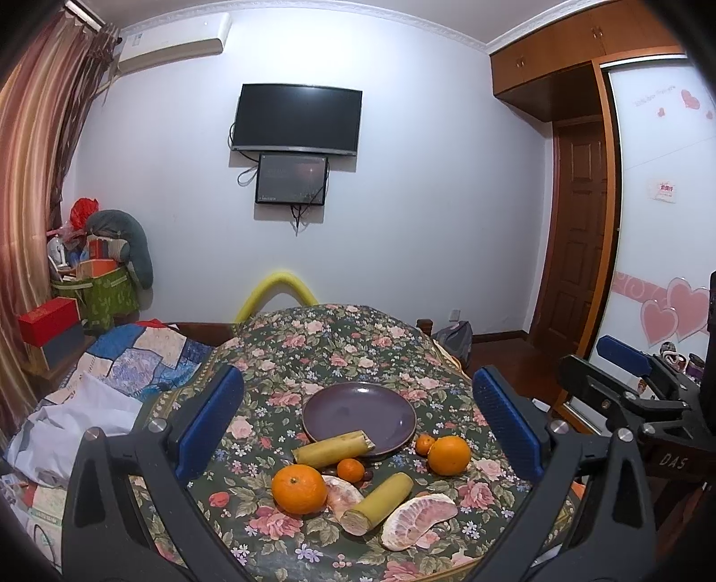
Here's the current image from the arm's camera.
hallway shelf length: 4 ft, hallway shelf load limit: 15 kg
Prompt: Say how far the point located at <134, 358> is from point <304, 91>.
Response: The vector from the point located at <134, 358> to point <304, 91> has a length of 62.6 inches.

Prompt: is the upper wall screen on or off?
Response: It looks switched off, the screen is dark.

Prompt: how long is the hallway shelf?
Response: 4 ft

Prompt: Compared to the empty purple plate located at <358, 412>, how much farther from the lens is the point located at <134, 358>?
Response: The depth offset of the point located at <134, 358> relative to the empty purple plate located at <358, 412> is 9.6 inches.

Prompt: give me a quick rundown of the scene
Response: It's a bedroom-like room with a floral cloth spread over a large surface, holding a plate and several pieces of fruit. Two dark gripper jaws with blue pads reach in from the bottom and right. Behind are a pale wall, curtains on the left and a wardrobe on the right.

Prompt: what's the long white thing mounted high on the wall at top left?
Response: It's a wall-mounted air conditioner.

Prompt: Tell me the distance from the camera to point <304, 91>.
Response: The camera sees point <304, 91> at a depth of 50.6 inches.

